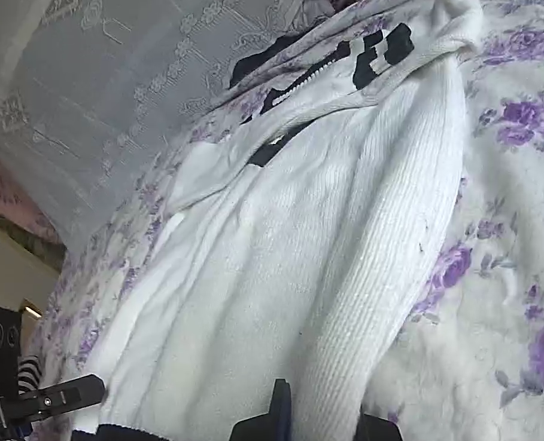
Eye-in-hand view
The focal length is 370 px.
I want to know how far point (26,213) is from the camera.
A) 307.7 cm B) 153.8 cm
B)
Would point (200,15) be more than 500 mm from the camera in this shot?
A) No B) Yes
B)
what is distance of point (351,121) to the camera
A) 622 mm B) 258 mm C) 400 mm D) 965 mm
B)
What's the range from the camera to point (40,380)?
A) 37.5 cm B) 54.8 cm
B)
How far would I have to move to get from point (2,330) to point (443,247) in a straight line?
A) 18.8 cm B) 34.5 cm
B)
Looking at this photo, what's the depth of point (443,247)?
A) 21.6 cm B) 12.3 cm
B)
